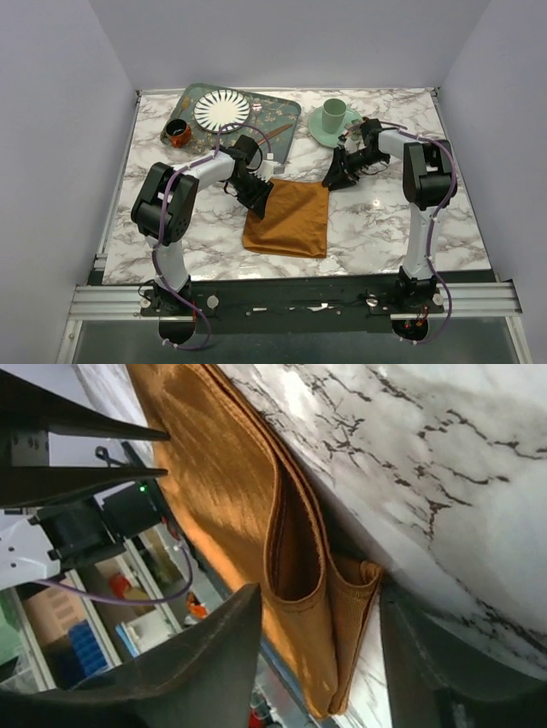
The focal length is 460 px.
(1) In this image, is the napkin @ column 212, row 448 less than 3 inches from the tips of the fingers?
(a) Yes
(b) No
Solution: b
